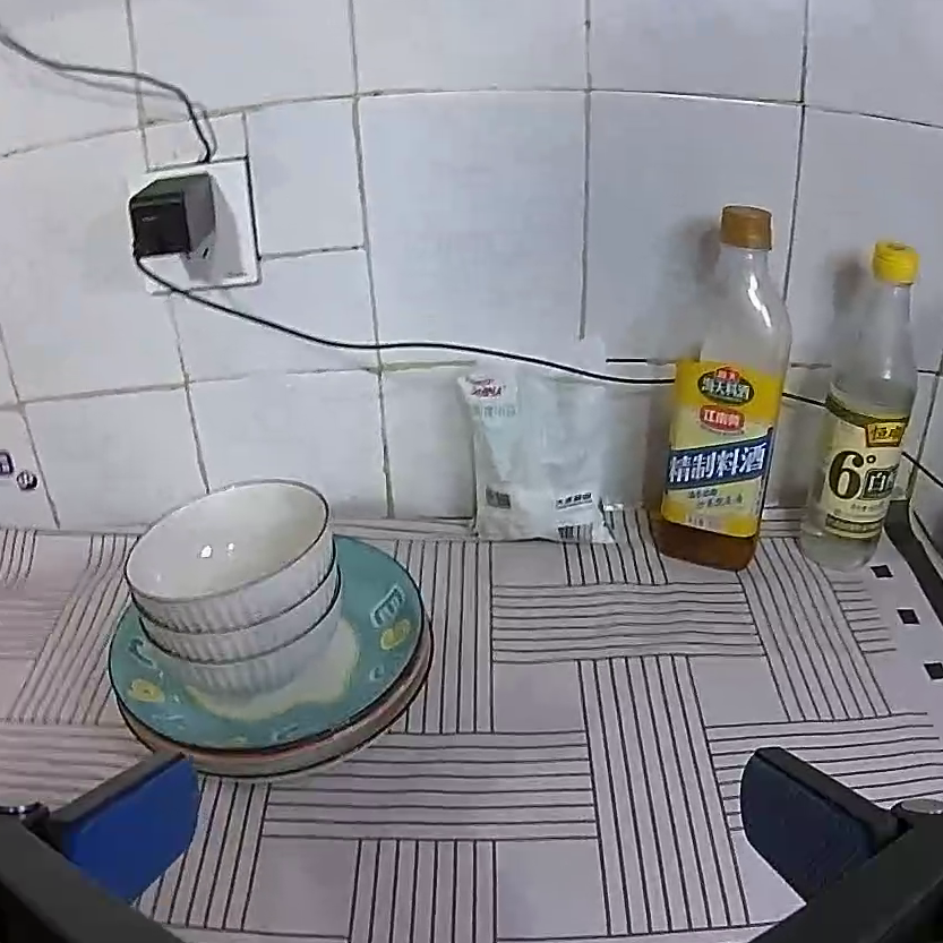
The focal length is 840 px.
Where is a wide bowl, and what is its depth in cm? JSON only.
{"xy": [255, 541], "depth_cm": 49.7}
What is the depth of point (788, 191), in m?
0.530
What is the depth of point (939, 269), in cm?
55.7
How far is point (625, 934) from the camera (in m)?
0.392
